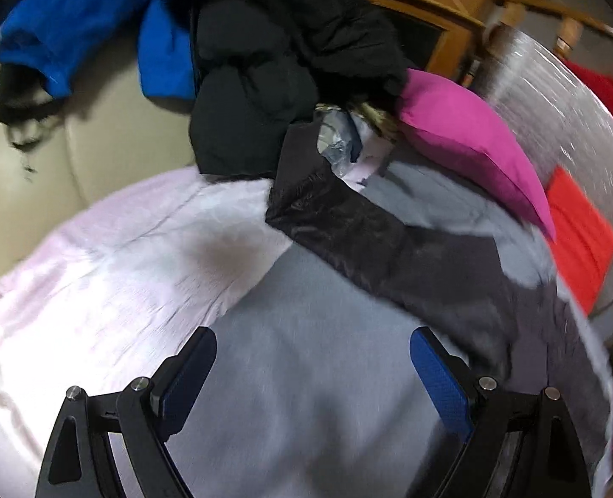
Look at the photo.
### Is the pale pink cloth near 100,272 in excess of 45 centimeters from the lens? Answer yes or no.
No.

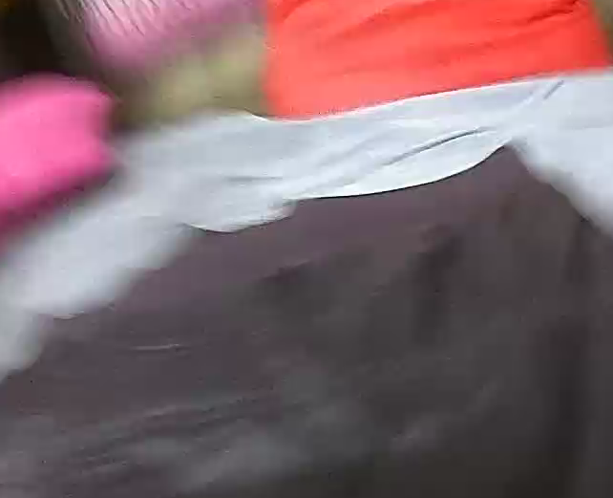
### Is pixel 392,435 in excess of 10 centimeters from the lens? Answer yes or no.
Yes.

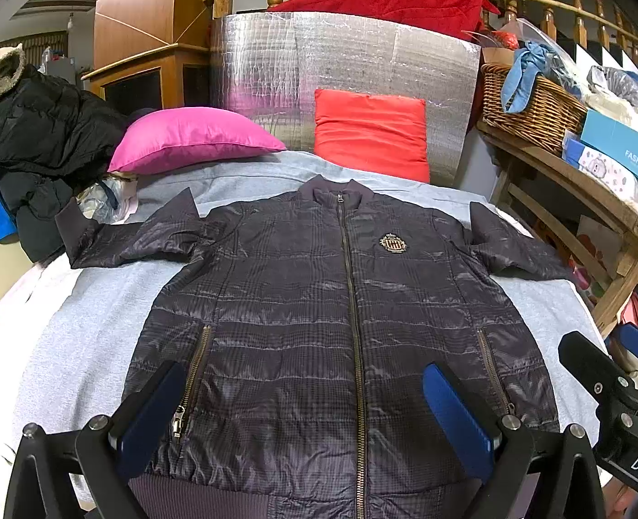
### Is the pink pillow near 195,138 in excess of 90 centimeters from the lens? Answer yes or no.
No.

